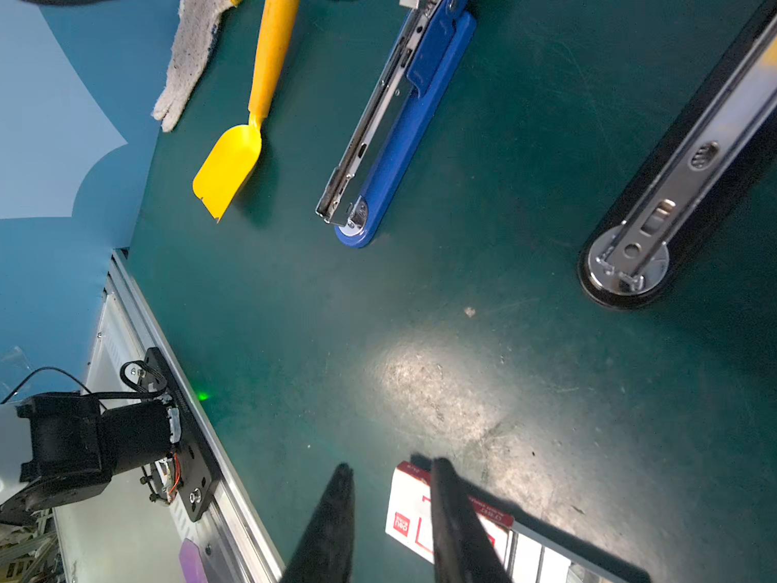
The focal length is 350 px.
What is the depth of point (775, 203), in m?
0.131
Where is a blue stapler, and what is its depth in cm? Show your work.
Location: (439, 26)
Edge pixels: (367, 105), (424, 131)
Apparent span = √((424 - 367)² + (131 - 105)²) = 63 px
Real span ≈ 3.8 cm
Depth = focal length · real span / apparent span = 350 · 3.8 / 63 = 21.1 cm
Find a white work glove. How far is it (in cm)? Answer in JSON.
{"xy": [196, 49], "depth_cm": 40.0}
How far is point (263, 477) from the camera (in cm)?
31.0
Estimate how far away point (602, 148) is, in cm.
16.5
